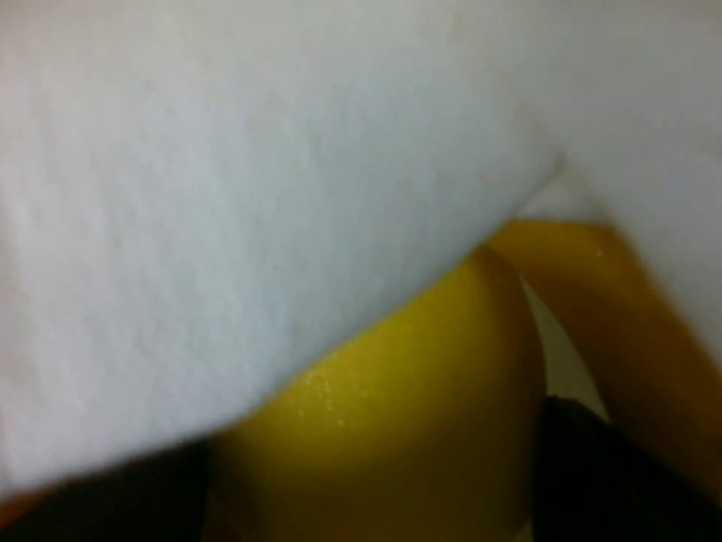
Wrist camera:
Input: Could you estimate how far the spot at column 134, row 515 is from the camera? (Unit: millimeters)
Output: 85mm
Input: The spot at column 202, row 431 or the spot at column 53, row 516: which one is nearer the camera?
Output: the spot at column 53, row 516
Input: Work out how far the spot at column 72, row 502 is from the spot at column 202, row 431. (Unit: millimeters)
Output: 27mm
Input: what depth is the spot at column 144, row 497 at
(Unit: millimeters)
Output: 88mm
Input: Give me the range from the camera to the spot at column 72, row 502. (Unit: millimeters)
Output: 82mm
Input: What's the camera's distance to the spot at column 307, row 506? (Unit: millimeters)
Output: 103mm
